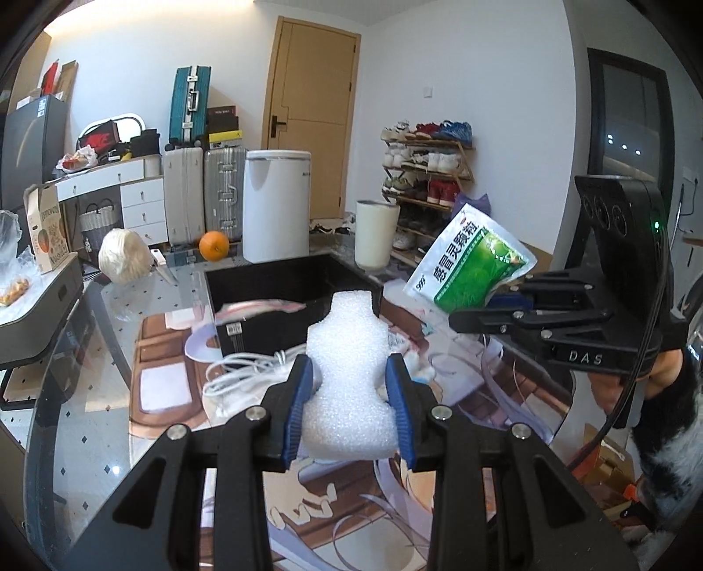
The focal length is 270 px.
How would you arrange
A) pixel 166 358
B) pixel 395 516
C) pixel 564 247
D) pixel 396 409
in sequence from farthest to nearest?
1. pixel 564 247
2. pixel 166 358
3. pixel 395 516
4. pixel 396 409

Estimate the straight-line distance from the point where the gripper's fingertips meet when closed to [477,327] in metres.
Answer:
0.091

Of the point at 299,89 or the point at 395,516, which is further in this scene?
the point at 299,89

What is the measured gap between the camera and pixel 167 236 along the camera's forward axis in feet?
5.246

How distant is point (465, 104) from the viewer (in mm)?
1411

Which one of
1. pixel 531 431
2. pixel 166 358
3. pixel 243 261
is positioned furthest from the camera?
pixel 243 261

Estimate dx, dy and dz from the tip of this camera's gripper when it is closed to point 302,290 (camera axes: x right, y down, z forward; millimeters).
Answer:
(-65, -37, 239)

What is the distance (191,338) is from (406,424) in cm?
29.3

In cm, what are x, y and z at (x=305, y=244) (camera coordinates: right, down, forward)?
(-9.4, -9.9, 55.7)

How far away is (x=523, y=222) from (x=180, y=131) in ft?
7.530

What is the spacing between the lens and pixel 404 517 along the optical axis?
134 millimetres

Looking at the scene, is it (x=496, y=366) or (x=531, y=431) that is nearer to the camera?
(x=531, y=431)

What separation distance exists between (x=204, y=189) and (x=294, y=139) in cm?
106.2

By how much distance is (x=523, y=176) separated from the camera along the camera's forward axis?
125.9 cm

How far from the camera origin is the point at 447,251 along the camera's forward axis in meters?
0.181

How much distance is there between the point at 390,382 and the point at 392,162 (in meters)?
1.910

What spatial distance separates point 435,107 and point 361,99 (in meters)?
0.955

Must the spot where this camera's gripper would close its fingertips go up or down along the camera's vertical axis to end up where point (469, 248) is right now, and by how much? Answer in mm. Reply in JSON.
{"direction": "up", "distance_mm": 64}

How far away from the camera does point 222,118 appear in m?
1.533

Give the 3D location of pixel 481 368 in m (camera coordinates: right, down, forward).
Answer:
(0.155, 0.091, 0.284)

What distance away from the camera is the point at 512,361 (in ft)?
0.974

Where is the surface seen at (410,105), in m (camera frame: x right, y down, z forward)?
(0.490, -1.530, 1.791)

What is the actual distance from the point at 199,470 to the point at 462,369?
0.286 meters

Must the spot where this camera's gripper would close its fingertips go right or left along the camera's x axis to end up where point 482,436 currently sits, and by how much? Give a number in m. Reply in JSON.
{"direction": "right", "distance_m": 0.042}

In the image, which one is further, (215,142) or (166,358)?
(215,142)

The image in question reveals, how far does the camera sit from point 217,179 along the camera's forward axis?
1615mm

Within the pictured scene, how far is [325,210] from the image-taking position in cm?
275.4
